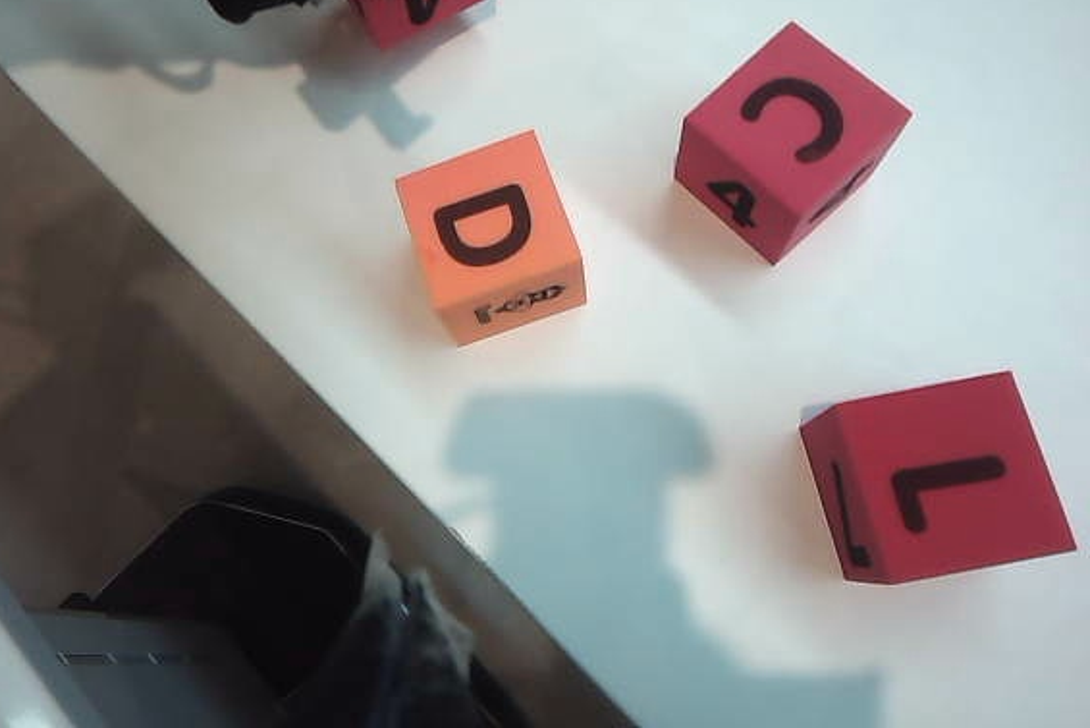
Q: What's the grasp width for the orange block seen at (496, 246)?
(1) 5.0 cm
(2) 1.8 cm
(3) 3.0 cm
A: 1
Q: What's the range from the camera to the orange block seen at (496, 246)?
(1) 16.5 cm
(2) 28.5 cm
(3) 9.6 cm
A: 2
